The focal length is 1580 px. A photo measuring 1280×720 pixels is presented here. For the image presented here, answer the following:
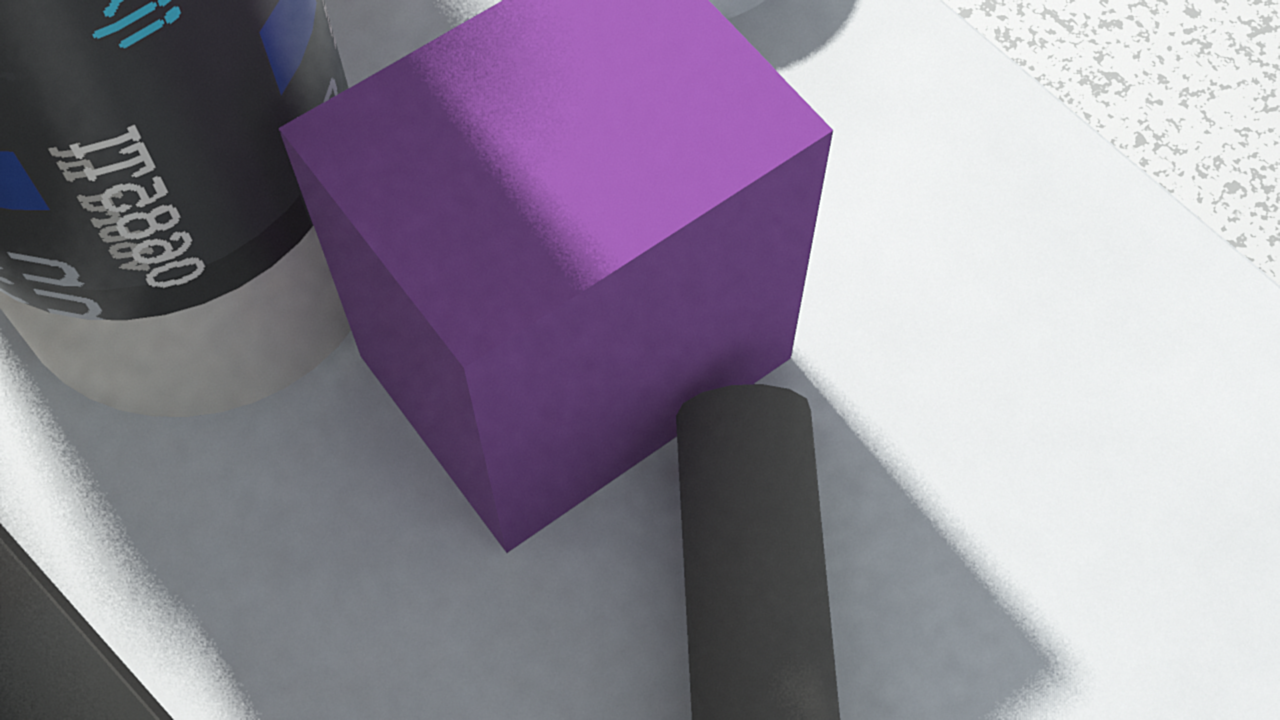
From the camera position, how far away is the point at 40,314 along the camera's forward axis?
274mm

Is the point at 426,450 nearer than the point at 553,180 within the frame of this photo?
No

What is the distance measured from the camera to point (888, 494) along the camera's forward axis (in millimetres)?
298

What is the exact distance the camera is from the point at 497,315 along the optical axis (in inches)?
8.94

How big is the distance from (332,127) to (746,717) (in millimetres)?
114

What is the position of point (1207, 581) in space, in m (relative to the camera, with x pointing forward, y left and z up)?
(0.290, -0.104, -0.041)

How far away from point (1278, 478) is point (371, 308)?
0.566 feet

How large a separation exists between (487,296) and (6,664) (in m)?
0.118

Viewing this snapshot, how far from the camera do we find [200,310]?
0.273 metres

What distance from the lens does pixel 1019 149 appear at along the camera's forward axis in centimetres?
33.3

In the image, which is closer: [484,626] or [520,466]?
[520,466]

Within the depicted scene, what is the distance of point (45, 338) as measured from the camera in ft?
0.933

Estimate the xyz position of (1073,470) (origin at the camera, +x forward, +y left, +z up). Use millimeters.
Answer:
(300, -82, -21)

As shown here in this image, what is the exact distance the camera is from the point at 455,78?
0.246 metres

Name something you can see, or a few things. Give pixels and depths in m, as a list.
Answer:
- block [564,235]: 0.233 m

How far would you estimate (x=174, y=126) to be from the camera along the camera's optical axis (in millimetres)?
231

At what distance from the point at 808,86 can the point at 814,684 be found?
0.139 metres

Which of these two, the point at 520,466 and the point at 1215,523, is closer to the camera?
the point at 520,466
